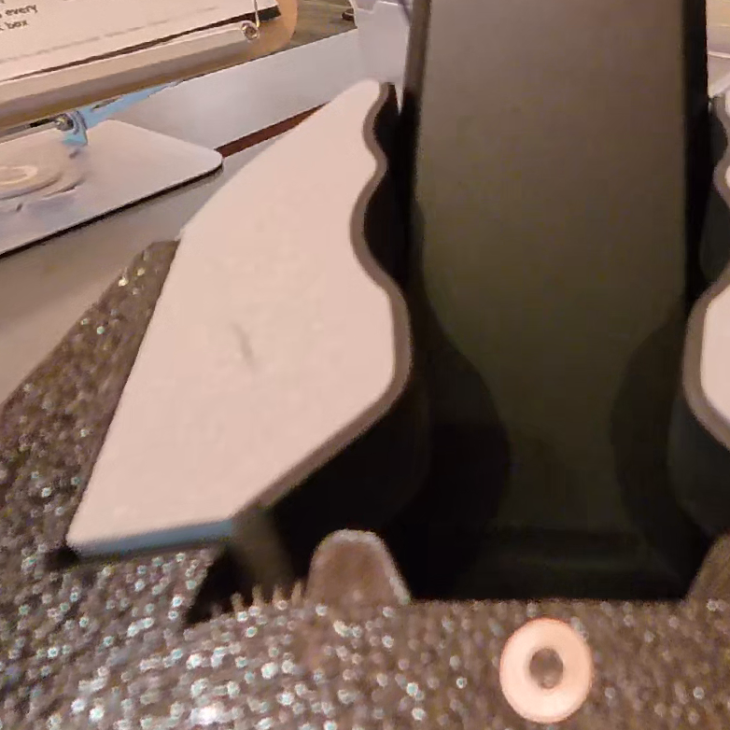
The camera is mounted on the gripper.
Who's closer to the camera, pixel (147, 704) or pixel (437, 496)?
Pixel (147, 704).
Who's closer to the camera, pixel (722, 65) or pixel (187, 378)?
Pixel (187, 378).
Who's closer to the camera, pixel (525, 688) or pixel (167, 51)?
Pixel (525, 688).
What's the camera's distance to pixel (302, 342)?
8.3 cm.
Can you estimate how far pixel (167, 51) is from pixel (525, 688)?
45.2 cm.
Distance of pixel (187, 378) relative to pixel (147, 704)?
3.1 cm.
